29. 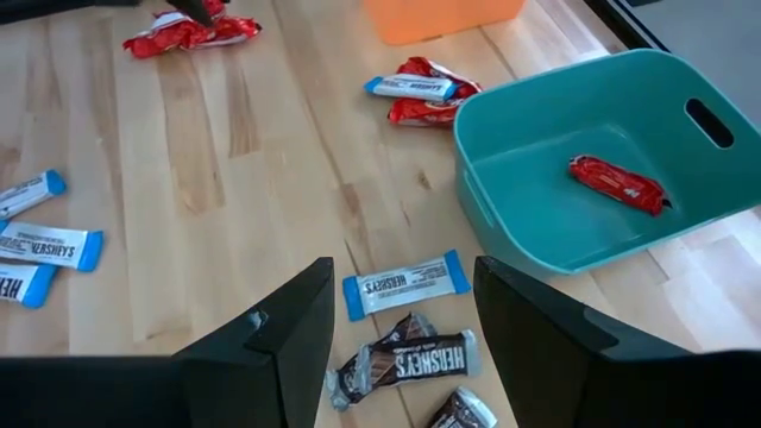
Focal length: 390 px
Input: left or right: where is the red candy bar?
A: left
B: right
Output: B
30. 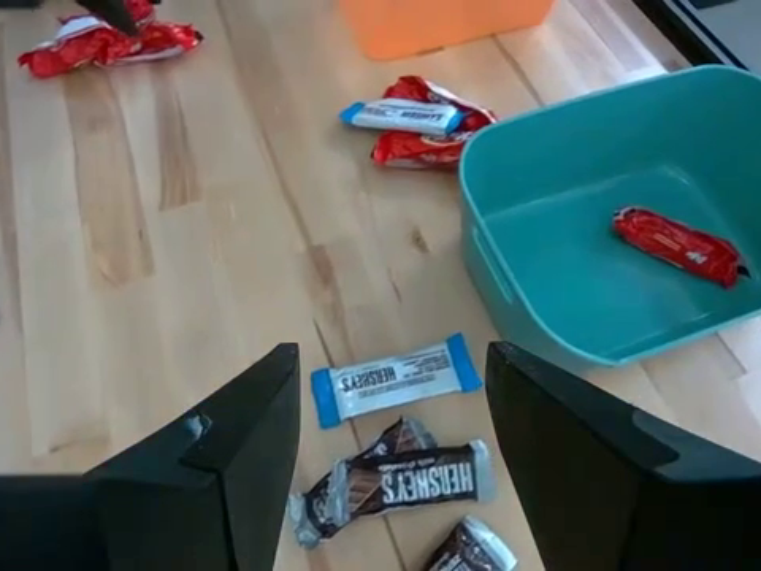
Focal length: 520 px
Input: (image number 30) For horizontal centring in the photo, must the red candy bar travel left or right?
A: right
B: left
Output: B
